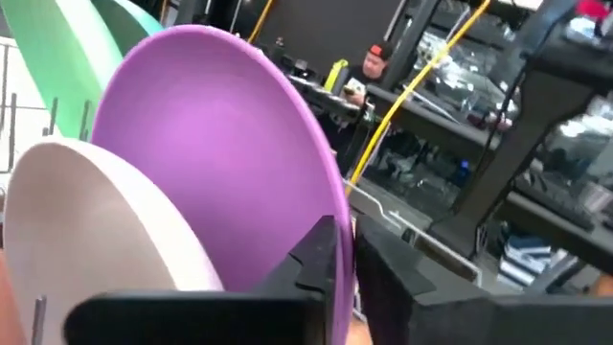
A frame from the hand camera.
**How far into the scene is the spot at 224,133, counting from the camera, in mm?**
about 146 millimetres

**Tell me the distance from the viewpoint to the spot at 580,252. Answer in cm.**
about 65.8 centimetres

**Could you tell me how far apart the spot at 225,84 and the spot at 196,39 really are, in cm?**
about 2.1 centimetres

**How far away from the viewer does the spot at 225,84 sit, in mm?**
about 138 millimetres

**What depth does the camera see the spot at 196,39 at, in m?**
about 0.129 metres

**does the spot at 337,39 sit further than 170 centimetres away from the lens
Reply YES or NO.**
YES

